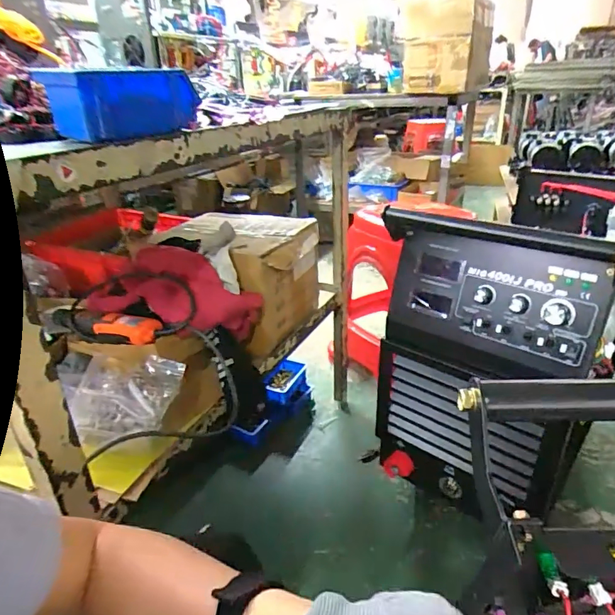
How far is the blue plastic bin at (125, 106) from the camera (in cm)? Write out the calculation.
Opposite edges: (48, 102), (200, 102)
Real size ≈ 18.1 cm
Apparent size = 200 − 48 = 152 px
Focal length ≈ 450 px
Depth = focal length × real size ÷ apparent size = 450 × 18.1 ÷ 152 = 53.6 cm
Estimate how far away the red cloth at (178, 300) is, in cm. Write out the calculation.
Opposite edges: (86, 298), (252, 331)
Real size ≈ 28.8 cm
Apparent size = √((252 − 86)² + (331 − 298)²) = 169 px
Depth = focal length × real size ÷ apparent size = 450 × 28.8 ÷ 169 = 76.7 cm
